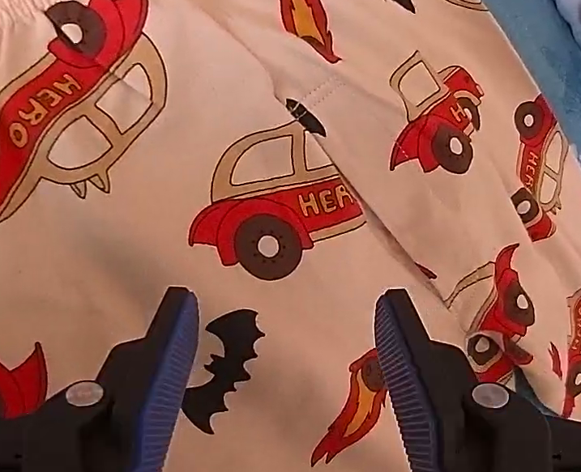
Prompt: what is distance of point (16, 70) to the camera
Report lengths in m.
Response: The camera is 0.132 m from point (16, 70).

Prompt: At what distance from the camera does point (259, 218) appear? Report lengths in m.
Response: That's 0.178 m.

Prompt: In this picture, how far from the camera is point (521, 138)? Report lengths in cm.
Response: Around 28.0 cm.

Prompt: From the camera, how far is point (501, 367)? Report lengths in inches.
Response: Looks like 8.9 in.

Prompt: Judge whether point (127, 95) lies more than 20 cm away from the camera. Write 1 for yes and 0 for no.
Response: 0

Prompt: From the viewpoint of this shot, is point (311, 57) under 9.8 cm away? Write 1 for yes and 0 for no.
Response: 0

